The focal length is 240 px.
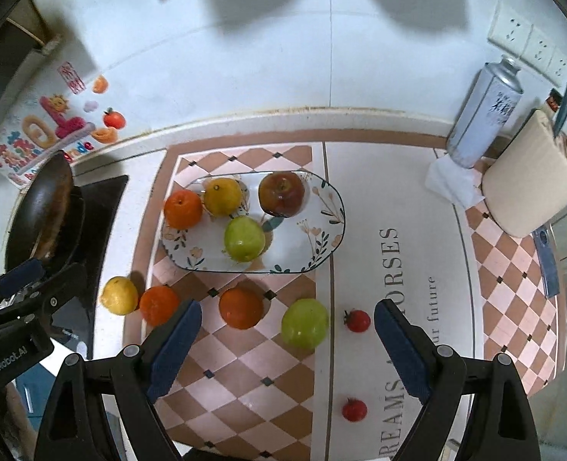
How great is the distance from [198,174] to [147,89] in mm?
201

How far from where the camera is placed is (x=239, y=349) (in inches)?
11.34

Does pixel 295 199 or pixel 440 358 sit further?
pixel 295 199

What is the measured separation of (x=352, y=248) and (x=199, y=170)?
0.305 m

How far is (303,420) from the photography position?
0.782ft

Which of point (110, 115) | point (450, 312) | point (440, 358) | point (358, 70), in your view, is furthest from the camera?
point (110, 115)

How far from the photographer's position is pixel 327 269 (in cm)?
32.0

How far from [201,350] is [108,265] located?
0.256m

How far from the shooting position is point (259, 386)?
26.5cm

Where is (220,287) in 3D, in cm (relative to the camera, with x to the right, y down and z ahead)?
(-9.1, 8.1, 32.6)

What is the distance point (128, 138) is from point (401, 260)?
1.992 feet

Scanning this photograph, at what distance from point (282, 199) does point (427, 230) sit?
23.2cm

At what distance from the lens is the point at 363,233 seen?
0.335 metres

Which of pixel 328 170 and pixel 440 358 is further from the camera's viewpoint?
pixel 328 170

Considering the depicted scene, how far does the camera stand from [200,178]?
0.378 m

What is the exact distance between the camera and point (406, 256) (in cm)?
31.3

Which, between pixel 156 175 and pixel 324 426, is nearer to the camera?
pixel 324 426

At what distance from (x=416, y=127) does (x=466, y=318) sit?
365 millimetres

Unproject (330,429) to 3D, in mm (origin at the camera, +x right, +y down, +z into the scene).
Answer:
(62, 263, 228)

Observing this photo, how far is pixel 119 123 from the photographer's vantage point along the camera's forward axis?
1.282 feet

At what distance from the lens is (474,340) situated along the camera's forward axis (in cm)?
24.3

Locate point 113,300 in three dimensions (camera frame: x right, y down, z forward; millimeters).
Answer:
(-256, 102, 278)

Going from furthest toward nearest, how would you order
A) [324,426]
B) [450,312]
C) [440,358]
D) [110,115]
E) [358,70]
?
[110,115]
[358,70]
[450,312]
[324,426]
[440,358]
